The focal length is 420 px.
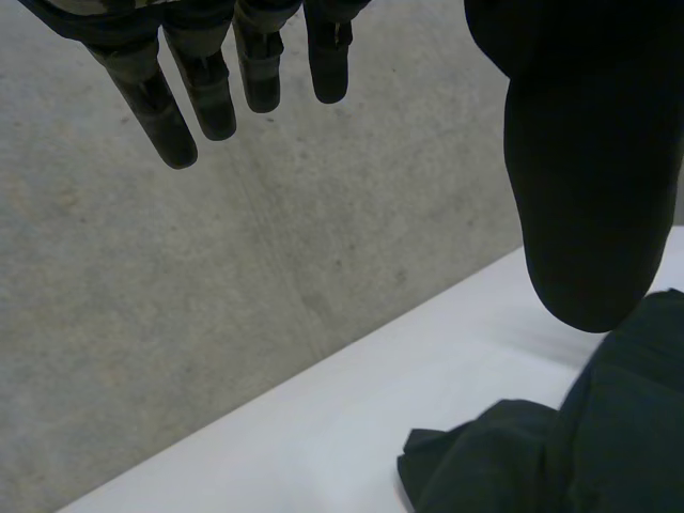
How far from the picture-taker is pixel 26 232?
0.577 meters

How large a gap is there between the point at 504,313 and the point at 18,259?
2.411 ft

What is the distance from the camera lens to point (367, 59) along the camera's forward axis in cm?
76.4

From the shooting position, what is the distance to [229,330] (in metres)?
0.701

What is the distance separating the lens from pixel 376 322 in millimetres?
815

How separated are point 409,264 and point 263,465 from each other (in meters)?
0.458

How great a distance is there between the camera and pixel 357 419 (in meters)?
0.561

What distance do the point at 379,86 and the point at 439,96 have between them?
137 millimetres

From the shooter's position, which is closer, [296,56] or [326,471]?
[326,471]

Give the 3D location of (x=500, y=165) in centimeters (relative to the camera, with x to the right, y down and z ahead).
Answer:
(34.7, -20.9, 92.1)

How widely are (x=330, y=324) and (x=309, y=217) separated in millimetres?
201

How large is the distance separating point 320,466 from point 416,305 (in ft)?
1.375

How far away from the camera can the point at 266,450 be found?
0.572m

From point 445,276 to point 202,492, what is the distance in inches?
22.96

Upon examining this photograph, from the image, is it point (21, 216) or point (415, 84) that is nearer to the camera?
point (21, 216)

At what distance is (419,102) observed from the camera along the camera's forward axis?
2.682 feet

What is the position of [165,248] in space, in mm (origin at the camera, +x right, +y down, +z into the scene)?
(-277, -18, 651)

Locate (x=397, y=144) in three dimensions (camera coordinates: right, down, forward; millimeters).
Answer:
(103, -221, 804)

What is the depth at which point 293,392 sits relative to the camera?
696mm

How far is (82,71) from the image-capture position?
589 millimetres
